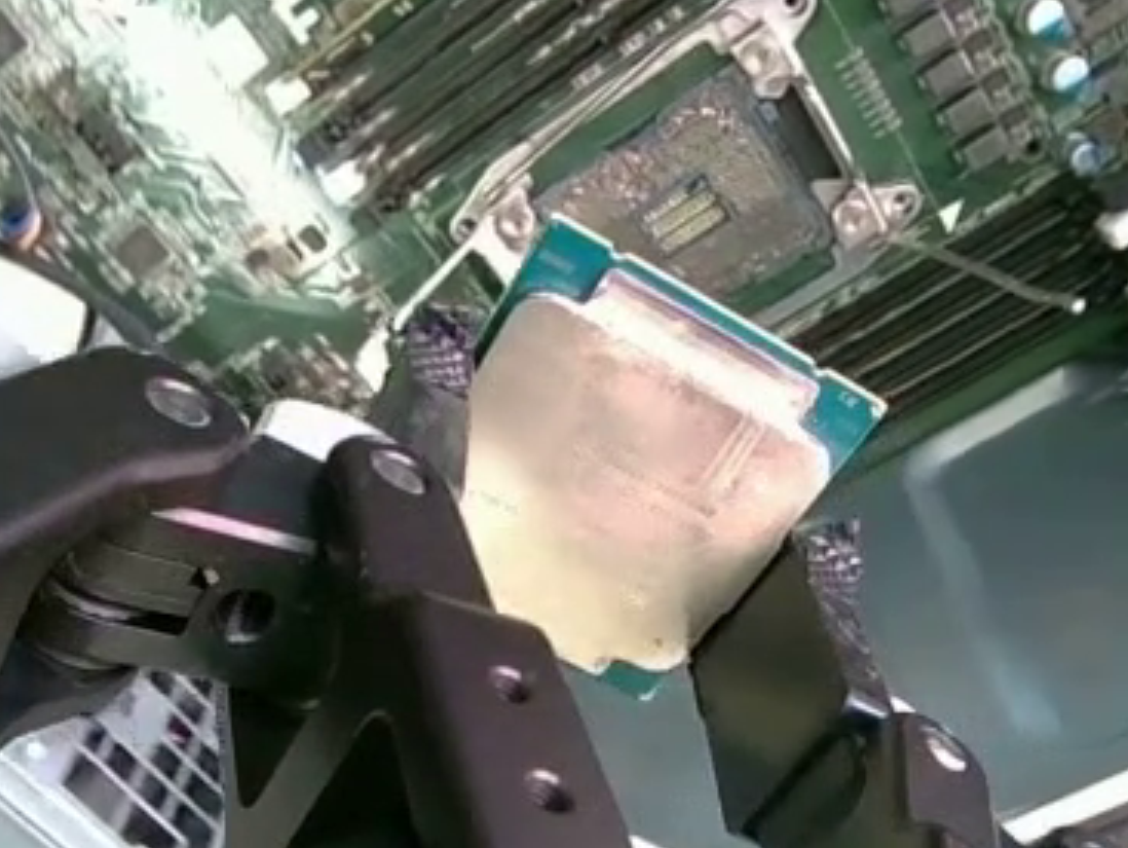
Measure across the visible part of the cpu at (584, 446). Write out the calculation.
Actual size: about 4.2 cm
Endpoints: (473, 380), (769, 557)
Size in pixels = sqrt((769 - 473)^2 + (557 - 380)^2) = 345 px
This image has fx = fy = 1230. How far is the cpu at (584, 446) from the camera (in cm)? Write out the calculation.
Distance = focal length * actual size / size in pixels = 1230 * 4.2 / 345 = 15.0 cm
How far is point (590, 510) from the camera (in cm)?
14.6
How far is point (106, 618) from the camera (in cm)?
9.9
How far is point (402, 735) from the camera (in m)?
0.083
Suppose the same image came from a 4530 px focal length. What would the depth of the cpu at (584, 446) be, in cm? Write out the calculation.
Distance = focal length * actual size / size in pixels = 4530 * 4.2 / 345 = 55.1 cm
